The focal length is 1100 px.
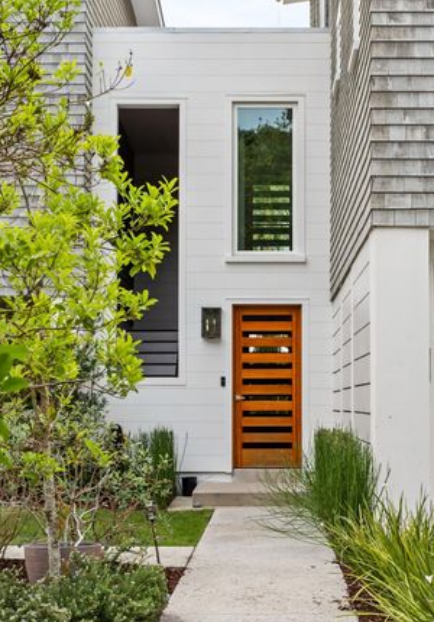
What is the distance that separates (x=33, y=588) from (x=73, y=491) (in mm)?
1195

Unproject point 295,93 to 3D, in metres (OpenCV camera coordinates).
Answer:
(0.83, -2.29, 11.58)

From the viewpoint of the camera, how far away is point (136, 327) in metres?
15.6

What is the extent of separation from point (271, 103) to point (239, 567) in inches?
254

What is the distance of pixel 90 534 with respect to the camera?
655cm

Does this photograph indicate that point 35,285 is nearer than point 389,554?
Yes

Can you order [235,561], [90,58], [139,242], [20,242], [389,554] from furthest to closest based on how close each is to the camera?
[90,58], [235,561], [389,554], [139,242], [20,242]

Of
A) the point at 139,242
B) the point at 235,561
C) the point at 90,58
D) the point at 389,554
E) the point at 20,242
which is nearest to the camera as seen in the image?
the point at 20,242

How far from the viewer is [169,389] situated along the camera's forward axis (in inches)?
446

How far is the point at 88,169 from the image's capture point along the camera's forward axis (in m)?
4.35

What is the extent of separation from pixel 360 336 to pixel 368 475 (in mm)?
1412

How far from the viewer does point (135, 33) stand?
1149 centimetres

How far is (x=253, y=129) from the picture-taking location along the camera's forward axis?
11.7m

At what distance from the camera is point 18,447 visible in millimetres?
5507

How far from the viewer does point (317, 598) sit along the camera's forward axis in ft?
17.7

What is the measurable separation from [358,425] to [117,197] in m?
4.79

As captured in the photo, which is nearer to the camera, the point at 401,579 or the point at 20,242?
the point at 20,242

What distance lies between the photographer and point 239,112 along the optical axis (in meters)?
11.7

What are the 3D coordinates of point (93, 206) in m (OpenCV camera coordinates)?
(-0.47, -0.40, 4.22)

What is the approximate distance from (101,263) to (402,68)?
127 inches

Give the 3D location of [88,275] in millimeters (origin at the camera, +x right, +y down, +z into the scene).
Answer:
(-519, -144, 4504)

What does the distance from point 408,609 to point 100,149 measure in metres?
2.10

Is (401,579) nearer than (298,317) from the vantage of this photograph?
Yes
